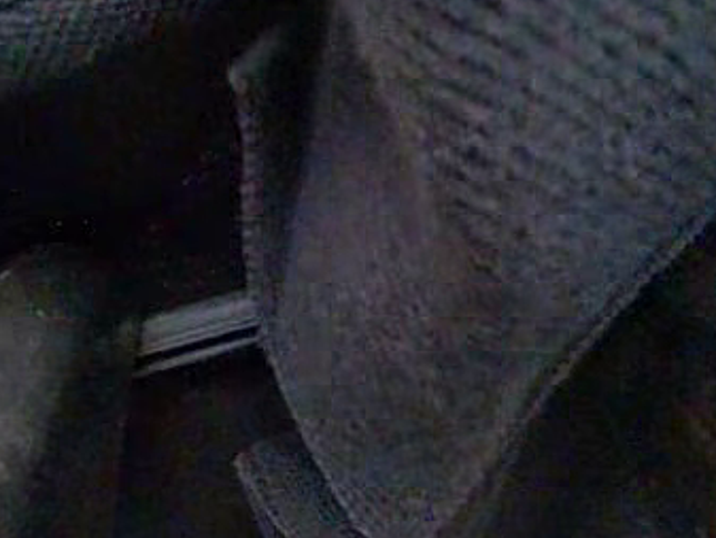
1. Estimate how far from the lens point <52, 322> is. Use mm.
Roughly 69 mm from the viewpoint.
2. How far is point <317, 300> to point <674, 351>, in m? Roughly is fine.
Best guess: 0.03 m.
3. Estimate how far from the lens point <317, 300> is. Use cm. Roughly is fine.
I'd say 7 cm.
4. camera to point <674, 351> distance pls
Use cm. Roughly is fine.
About 8 cm.
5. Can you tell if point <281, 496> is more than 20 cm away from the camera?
no
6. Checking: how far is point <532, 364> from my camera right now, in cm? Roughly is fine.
It's 7 cm away.
